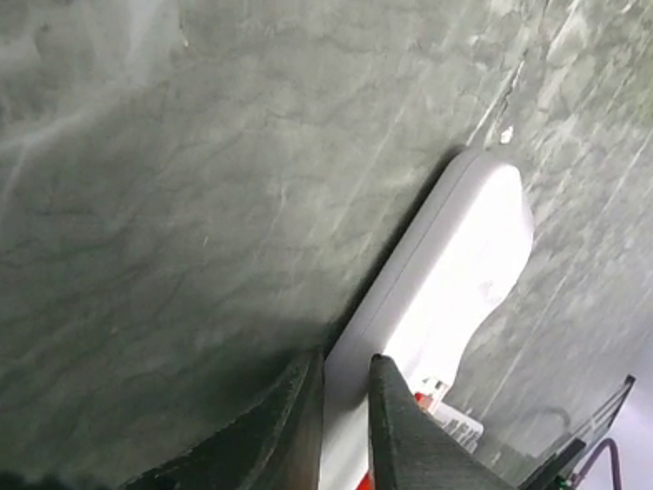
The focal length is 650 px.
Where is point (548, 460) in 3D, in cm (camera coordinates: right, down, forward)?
(19.3, 18.7, 54.1)

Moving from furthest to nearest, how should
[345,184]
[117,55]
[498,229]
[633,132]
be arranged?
[633,132], [498,229], [345,184], [117,55]

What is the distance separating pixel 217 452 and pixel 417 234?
0.271 feet

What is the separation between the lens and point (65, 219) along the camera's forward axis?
9.0cm

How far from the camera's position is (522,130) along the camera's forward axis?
0.19 meters

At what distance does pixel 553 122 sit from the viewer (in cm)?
20.4

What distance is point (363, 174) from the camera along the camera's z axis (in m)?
0.14

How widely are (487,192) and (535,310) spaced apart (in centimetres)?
15.4

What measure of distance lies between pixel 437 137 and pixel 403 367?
0.182ft

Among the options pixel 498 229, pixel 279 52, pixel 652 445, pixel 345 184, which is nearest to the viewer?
pixel 279 52

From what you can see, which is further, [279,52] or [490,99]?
[490,99]

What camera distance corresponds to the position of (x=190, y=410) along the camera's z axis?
0.425 feet

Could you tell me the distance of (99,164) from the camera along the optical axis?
91mm

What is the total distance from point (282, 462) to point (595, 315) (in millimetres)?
362

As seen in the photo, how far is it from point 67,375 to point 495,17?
11.7cm

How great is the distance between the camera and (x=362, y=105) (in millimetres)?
128

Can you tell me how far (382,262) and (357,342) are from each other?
0.071 feet

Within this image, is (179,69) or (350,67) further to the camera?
(350,67)

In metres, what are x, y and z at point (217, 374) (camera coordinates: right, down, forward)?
(-0.022, 0.026, 0.131)

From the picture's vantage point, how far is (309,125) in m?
0.12

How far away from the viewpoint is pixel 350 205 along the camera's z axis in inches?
5.51

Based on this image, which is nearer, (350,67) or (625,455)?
(350,67)

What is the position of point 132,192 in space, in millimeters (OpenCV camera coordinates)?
(-28, -7, 97)
